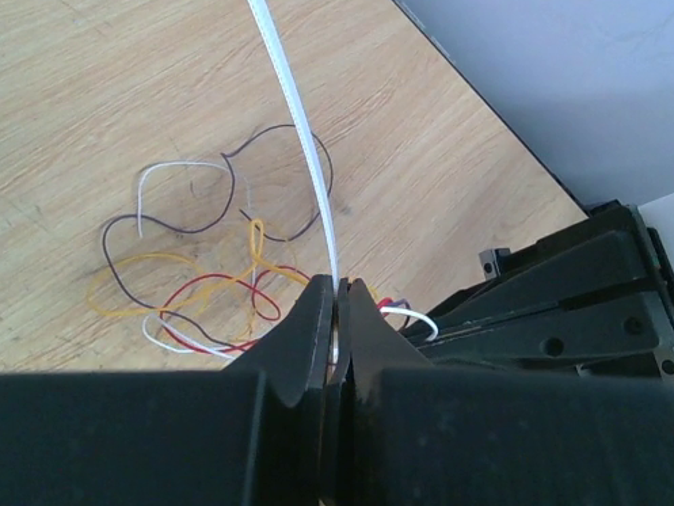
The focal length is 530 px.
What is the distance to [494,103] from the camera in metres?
0.788

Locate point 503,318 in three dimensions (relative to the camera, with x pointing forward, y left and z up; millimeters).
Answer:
(240, -75, -29)

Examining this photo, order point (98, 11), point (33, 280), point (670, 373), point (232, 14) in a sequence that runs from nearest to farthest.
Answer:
point (670, 373) < point (33, 280) < point (98, 11) < point (232, 14)

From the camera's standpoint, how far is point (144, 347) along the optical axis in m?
0.387

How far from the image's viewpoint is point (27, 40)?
42.2cm

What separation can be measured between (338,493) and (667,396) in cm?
4.6

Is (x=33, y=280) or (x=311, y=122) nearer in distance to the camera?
(x=33, y=280)

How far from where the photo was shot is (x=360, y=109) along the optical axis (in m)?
0.585

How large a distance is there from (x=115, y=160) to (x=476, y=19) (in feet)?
1.766

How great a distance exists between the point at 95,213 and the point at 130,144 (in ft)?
0.230

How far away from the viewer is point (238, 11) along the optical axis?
0.547m

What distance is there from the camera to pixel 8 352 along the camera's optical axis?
34.4 cm

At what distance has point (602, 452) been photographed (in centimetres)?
3.2

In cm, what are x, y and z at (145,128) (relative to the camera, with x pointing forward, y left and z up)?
(44.8, 16.4, 10.7)

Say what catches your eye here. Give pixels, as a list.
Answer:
- zip tie (284, 73)

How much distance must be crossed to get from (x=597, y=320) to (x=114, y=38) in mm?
448

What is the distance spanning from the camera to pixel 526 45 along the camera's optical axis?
2.325 ft

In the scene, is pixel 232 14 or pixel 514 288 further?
pixel 232 14
